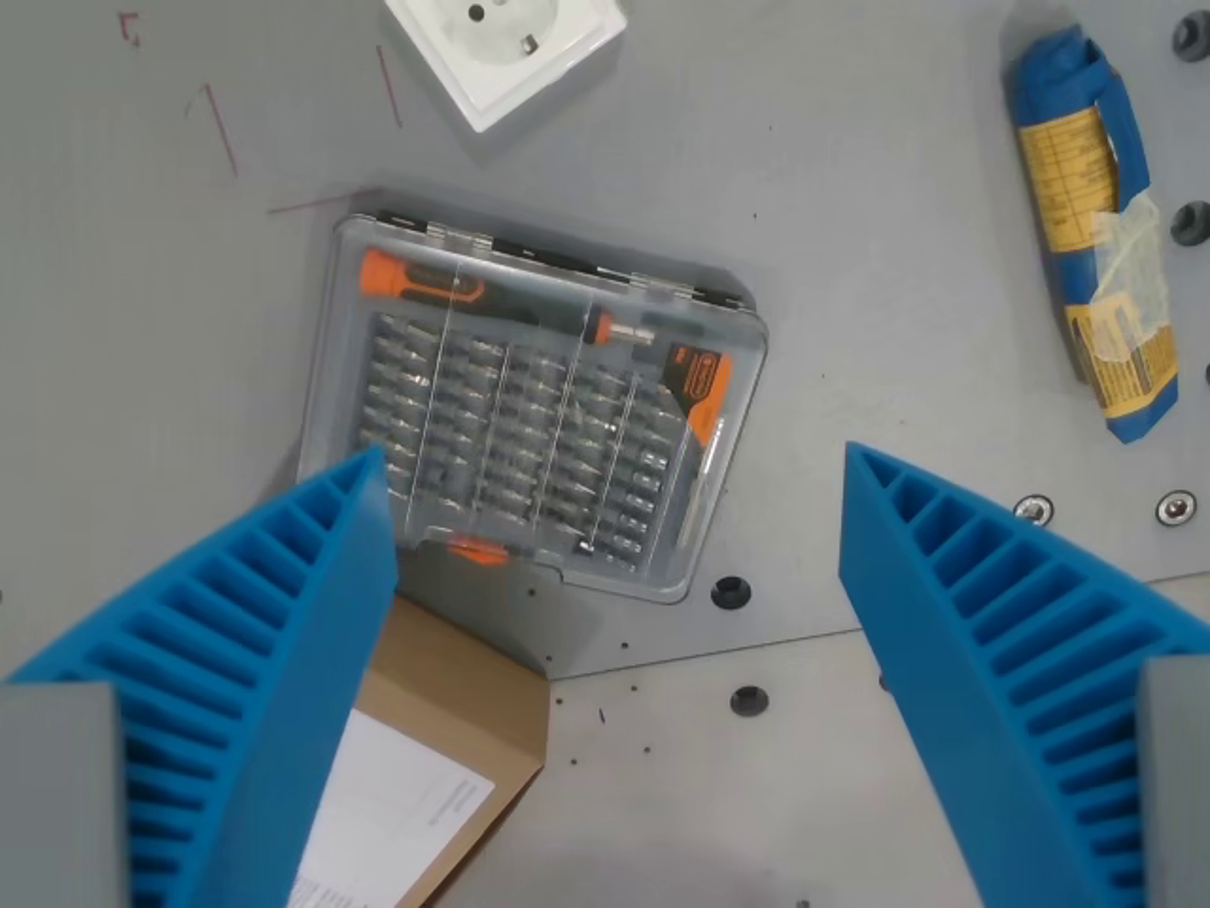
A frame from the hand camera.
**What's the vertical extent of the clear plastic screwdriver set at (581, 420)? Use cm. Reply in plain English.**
It's 2.5 centimetres tall.

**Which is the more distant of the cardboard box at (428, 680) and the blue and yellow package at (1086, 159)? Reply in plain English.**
The cardboard box, it's more distant.

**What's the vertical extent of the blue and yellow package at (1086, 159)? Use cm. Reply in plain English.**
It's 3.4 centimetres tall.

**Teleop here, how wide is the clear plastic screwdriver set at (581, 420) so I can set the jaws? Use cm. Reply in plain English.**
Close to 17.0 centimetres.

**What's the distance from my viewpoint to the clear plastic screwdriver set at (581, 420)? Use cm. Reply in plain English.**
The camera is 45.7 centimetres from the clear plastic screwdriver set at (581, 420).

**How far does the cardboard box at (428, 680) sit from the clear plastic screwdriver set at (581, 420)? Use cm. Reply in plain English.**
Estimated: 12.5 centimetres.

